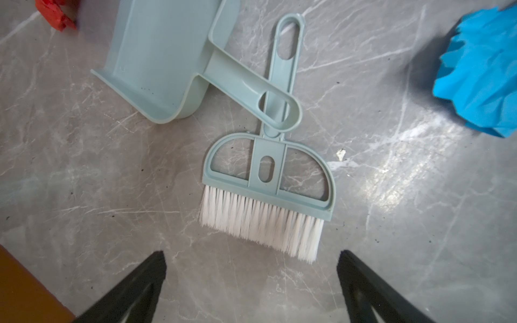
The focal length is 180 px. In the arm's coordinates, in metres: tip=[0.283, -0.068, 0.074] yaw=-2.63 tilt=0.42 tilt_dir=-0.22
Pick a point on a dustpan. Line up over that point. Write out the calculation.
Dustpan: pixel (161, 56)
Where the gripper would land: (274, 208)
Gap right in the image ≈ -0.101 m
Gap up in the image ≈ 0.120 m
Image right, in the arm's axes = (cos(yaw), sin(yaw)) = (cos(-2.63), sin(-2.63)) = (-0.872, -0.490)
Image up, in the arm's axes = (-sin(yaw), cos(yaw)) = (0.490, -0.872)
Move = gap right × image right + gap up × image up = -0.101 × (-0.872, -0.490) + 0.120 × (0.490, -0.872) = (0.147, -0.055) m
Target = tip + move = (0.283, -0.068) + (0.147, -0.055) = (0.430, -0.123) m
Length of the move = √(0.147² + (-0.055)²) = 0.157 m
Lined up already (within 0.02 m)? 0.157 ≥ 0.02, so no
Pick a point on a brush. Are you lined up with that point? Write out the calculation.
Brush: pixel (265, 196)
Where the gripper would land: (274, 208)
Gap right in the image ≈ -0.007 m
Gap up in the image ≈ 0.010 m
Image right, in the arm's axes = (cos(yaw), sin(yaw)) = (cos(-2.63), sin(-2.63)) = (-0.872, -0.490)
Image up, in the arm's axes = (-sin(yaw), cos(yaw)) = (0.490, -0.872)
Move = gap right × image right + gap up × image up = -0.007 × (-0.872, -0.490) + 0.010 × (0.490, -0.872) = (0.011, -0.005) m
Target = tip + move = (0.283, -0.068) + (0.011, -0.005) = (0.294, -0.073) m
Length of the move = √(0.011² + (-0.005)²) = 0.012 m
Lined up (within 0.02 m)? 0.012 < 0.02, so yes
